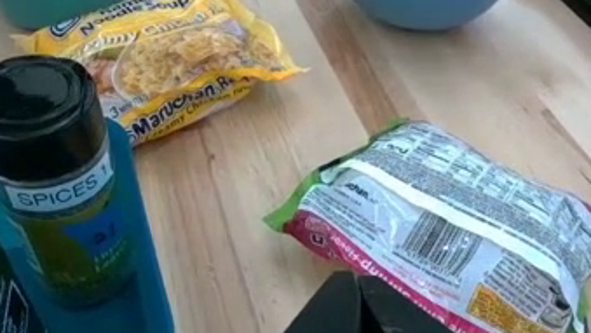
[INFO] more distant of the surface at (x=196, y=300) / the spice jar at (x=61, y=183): The surface at (x=196, y=300)
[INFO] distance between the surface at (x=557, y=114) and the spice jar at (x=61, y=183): 31.7 cm
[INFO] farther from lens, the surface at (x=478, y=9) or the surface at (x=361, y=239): The surface at (x=478, y=9)
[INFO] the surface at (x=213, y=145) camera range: 33.4 cm
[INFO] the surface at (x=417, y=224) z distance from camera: 25.8 cm
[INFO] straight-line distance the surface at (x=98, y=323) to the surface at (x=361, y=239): 12.4 cm
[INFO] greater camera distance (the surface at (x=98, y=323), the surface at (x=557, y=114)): The surface at (x=557, y=114)
